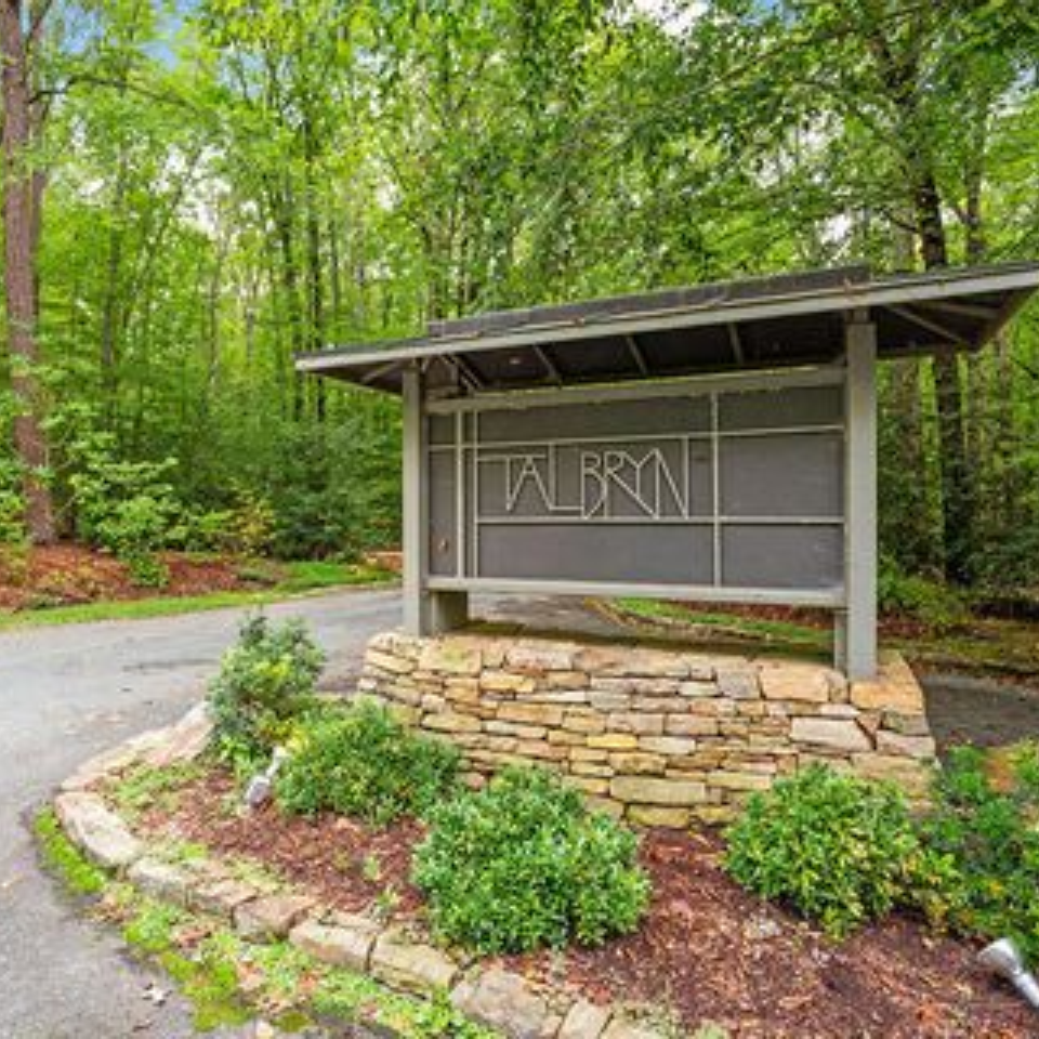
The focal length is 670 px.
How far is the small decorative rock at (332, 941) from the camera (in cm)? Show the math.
Endpoints: (290, 929), (372, 950)
True span ≈ 29.8 cm
Span in pixels = √((372 − 290)² + (950 − 929)²) = 85 px
Distance = focal length × true span / span in pixels = 670 × 29.8 / 85 = 234.9 cm
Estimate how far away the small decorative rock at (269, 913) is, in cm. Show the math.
Endpoints: (233, 919), (315, 903)
True span ≈ 31.3 cm
Span in pixels = √((315 − 233)² + (919 − 903)²) = 84 px
Distance = focal length × true span / span in pixels = 670 × 31.3 / 84 = 249.7 cm
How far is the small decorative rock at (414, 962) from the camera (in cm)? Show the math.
Endpoints: (370, 955), (458, 976)
True span ≈ 30.4 cm
Span in pixels = √((458 − 370)² + (976 − 955)²) = 90 px
Distance = focal length × true span / span in pixels = 670 × 30.4 / 90 = 226.3 cm
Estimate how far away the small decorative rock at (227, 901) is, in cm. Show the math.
Endpoints: (189, 894), (258, 894)
True span ≈ 26.8 cm
Span in pixels = 258 − 189 = 69 px
Distance = focal length × true span / span in pixels = 670 × 26.8 / 69 = 260.2 cm
